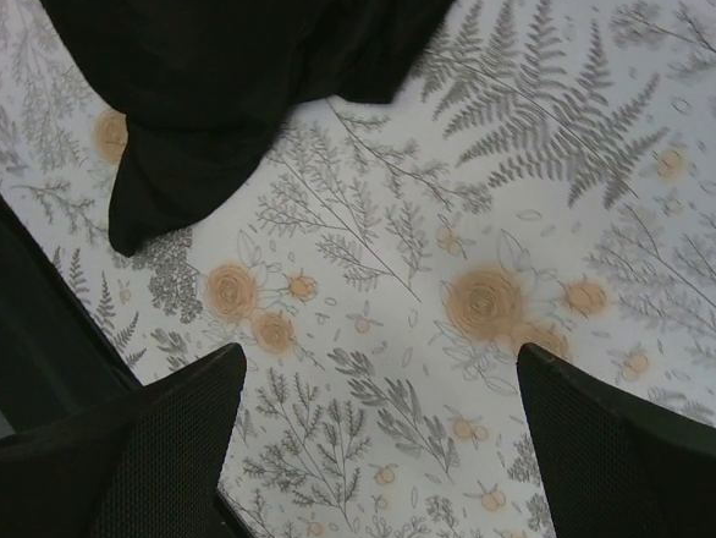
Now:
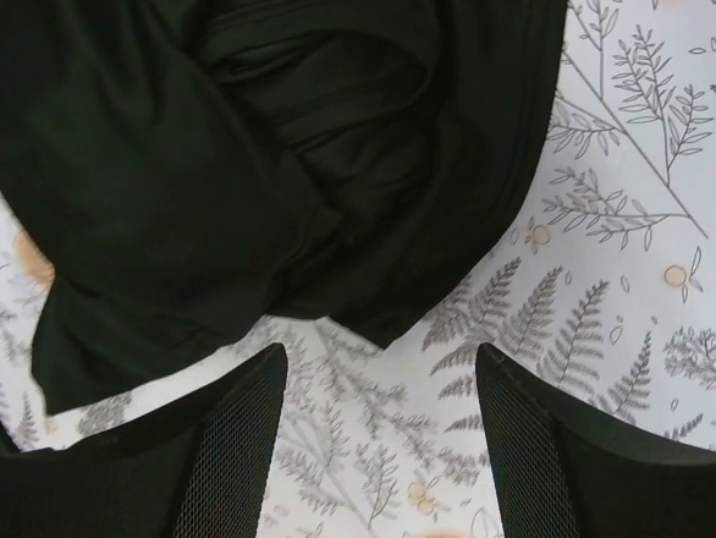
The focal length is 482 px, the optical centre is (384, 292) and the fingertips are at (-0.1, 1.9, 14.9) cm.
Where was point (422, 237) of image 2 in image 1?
out of view
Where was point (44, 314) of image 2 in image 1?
[116, 185]
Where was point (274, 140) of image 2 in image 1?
out of view
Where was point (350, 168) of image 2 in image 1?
out of view
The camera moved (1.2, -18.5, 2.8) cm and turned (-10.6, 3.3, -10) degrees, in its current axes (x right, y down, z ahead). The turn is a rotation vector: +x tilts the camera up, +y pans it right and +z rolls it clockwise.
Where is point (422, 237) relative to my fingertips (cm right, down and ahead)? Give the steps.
In image 1: out of view, so can't triangulate
Depth ≈ 19.9 cm
Right of the camera = (x - centre x) · depth / focal length = (422 - 384) · 19.9 / 482 = 1.6 cm
Down from the camera = (y - centre y) · depth / focal length = (237 - 292) · 19.9 / 482 = -2.3 cm
From the fingertips = (right, down, depth) - fingertips = (1.6, -2.3, 19.9) - (-0.1, 1.9, 14.9) = (1.7, -4.2, 5.0) cm
Would the fingertips close on that exact spot? no
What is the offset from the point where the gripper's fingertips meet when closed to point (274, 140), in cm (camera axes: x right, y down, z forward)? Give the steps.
In image 1: out of view, so can't triangulate
Depth ≈ 18.5 cm
Right of the camera = (x - centre x) · depth / focal length = (274 - 384) · 18.5 / 482 = -4.2 cm
Down from the camera = (y - centre y) · depth / focal length = (140 - 292) · 18.5 / 482 = -5.8 cm
From the fingertips = (right, down, depth) - fingertips = (-4.2, -5.8, 18.5) - (-0.1, 1.9, 14.9) = (-4.1, -7.7, 3.6) cm
Would the fingertips close on that exact spot? no
